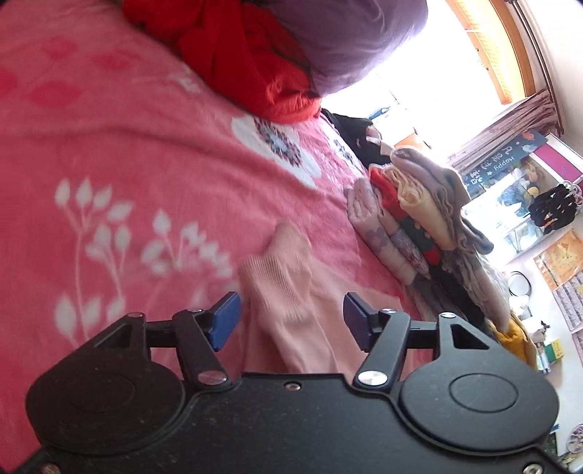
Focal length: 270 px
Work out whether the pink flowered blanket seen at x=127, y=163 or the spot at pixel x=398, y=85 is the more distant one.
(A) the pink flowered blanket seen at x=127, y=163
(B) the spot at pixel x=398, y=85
(B)

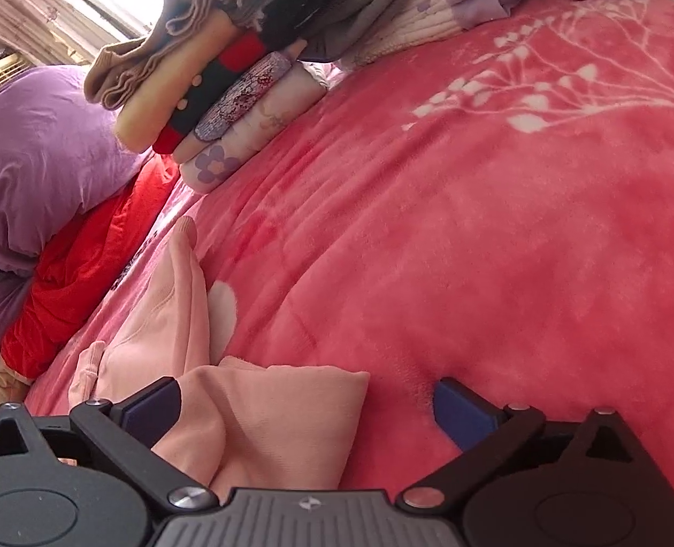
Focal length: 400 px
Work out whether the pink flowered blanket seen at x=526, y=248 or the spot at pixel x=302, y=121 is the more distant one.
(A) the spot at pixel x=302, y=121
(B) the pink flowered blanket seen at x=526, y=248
(A)

